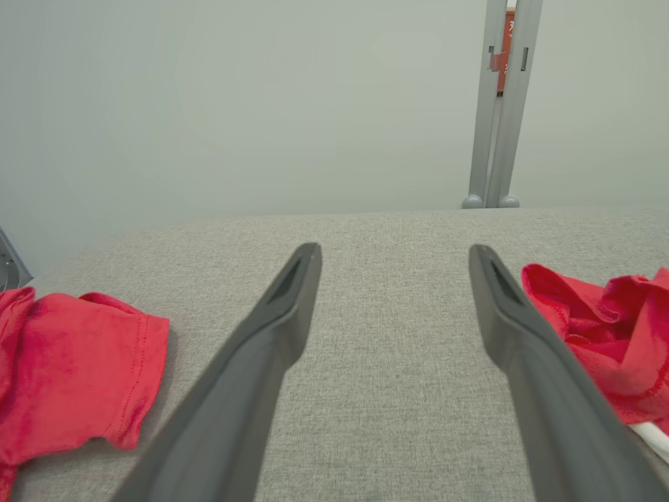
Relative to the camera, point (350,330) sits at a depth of 248mm.
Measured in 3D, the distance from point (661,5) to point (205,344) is 745mm.
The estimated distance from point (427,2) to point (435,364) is 537mm.
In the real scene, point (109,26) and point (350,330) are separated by 634mm, point to point.
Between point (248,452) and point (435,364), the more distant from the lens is point (435,364).
